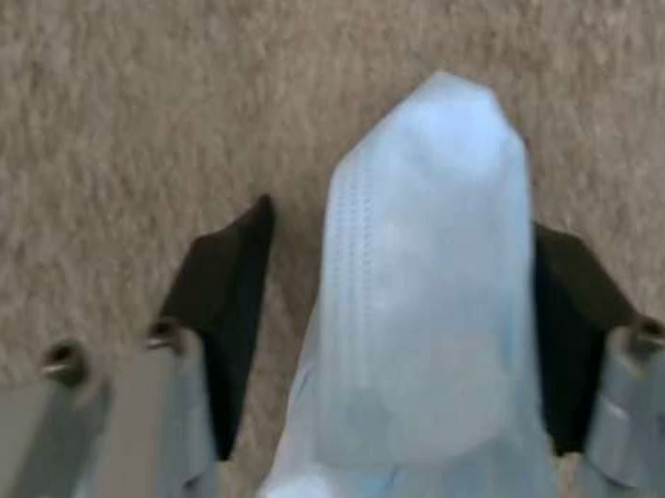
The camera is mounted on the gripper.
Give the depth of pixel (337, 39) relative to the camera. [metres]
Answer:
0.124
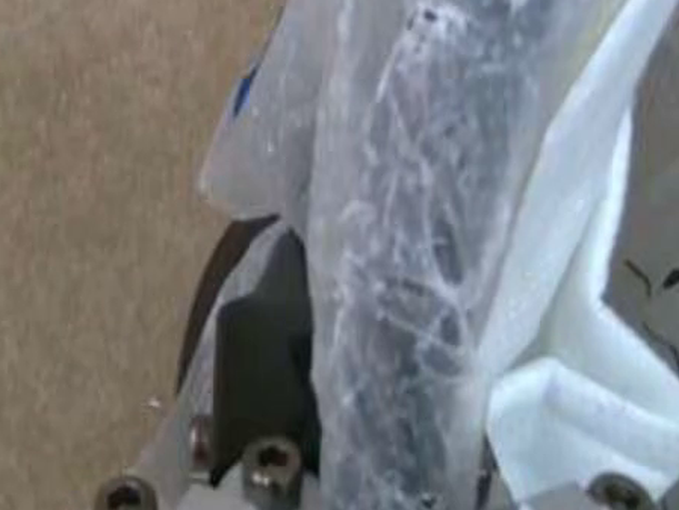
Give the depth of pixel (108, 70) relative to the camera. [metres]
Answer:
0.410
